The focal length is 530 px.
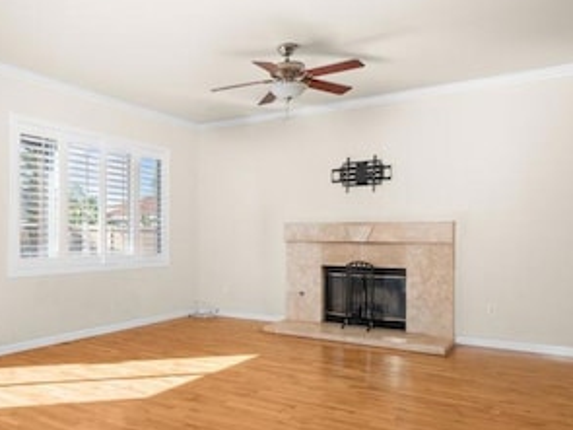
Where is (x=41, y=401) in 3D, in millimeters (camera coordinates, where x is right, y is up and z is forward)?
(-1797, -1373, 3559)

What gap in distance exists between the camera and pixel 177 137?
304 inches

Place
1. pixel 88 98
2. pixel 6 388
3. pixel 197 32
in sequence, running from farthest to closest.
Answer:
pixel 88 98 > pixel 197 32 > pixel 6 388

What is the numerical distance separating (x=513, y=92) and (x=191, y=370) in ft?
14.9

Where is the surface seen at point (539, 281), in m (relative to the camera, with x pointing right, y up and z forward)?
(2.52, -0.70, 6.21)

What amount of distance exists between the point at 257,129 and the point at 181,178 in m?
1.31

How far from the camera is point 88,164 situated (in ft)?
19.9

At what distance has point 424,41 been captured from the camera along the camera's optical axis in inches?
202

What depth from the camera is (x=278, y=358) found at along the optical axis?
525cm

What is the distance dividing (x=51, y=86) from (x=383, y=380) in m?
4.51

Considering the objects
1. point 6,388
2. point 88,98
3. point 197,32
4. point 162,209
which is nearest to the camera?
point 6,388

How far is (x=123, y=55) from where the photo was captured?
4.97m

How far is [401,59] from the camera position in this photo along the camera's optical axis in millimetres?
5578

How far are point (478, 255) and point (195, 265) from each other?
3843 millimetres

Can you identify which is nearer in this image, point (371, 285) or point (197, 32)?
point (197, 32)

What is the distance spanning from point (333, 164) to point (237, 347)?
9.12ft

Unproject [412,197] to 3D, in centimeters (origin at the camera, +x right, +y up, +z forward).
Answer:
(140, 20, 677)

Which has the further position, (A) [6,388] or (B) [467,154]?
(B) [467,154]

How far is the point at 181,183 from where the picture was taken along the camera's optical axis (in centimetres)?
777

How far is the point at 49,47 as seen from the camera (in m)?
4.62

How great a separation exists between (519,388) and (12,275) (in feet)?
15.4

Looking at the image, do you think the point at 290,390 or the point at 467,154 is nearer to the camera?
the point at 290,390

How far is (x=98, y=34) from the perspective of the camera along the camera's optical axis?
14.4ft
